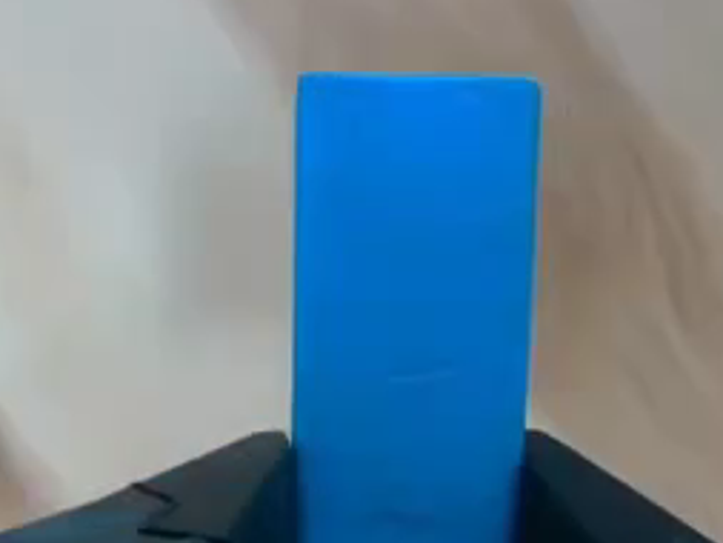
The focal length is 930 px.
I want to know how far the blue bar block at (418,370) is from the camera. 9.3 cm
How far would I have to move to get from the blue bar block at (418,370) to the surface at (84,524) in a straight line? 3.8 cm
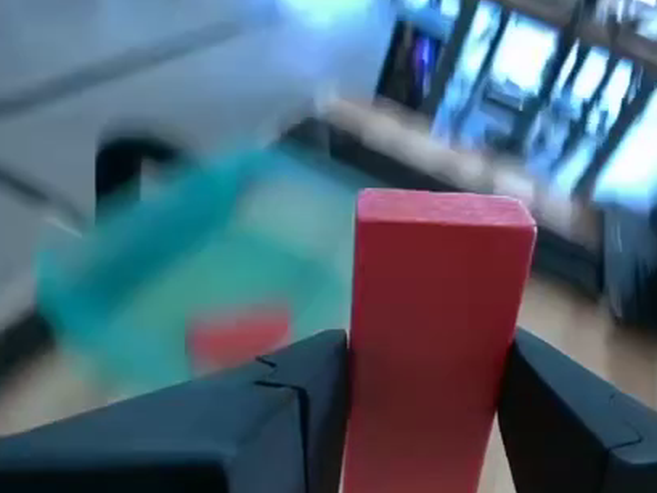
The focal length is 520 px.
I want to know how far the red bar block at (437,339) is from the camera. 9.1 cm
How far would I have to move to get from the red bar block at (437,339) to the surface at (571,111) in a straight line? 260.7 cm
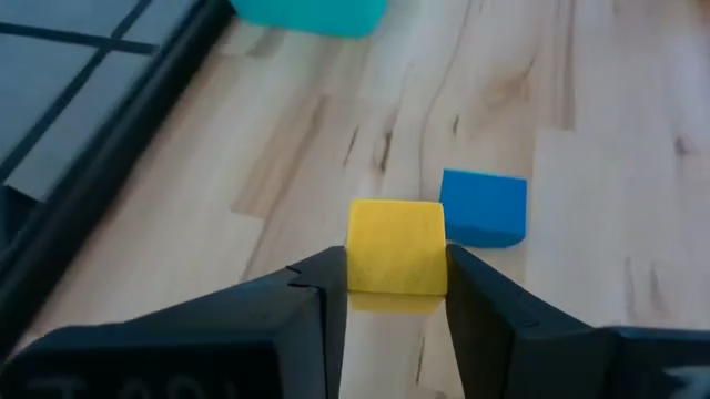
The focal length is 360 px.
I want to know how far the small yellow cube at (396,246) is from the camera. 10.8 cm
How far would I have to move to get from the surface at (328,310) to the small yellow cube at (396,246) in a straight line? 3.8 cm
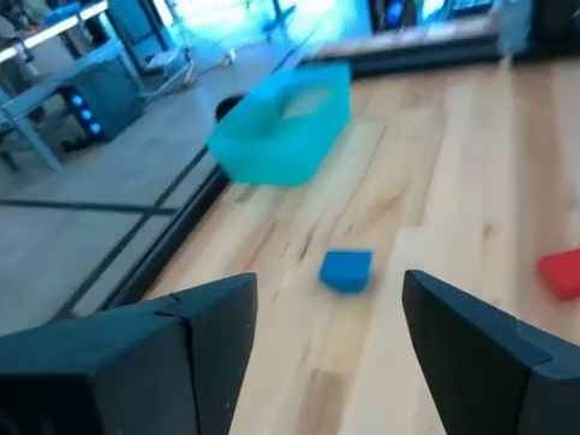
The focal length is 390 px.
I want to know how far the blue cube at (348,268) is from the camera. 30.9 cm
How far would I have to move to get from the surface at (325,347) to the blue cube at (348,268) in a straight line? 6.3 cm
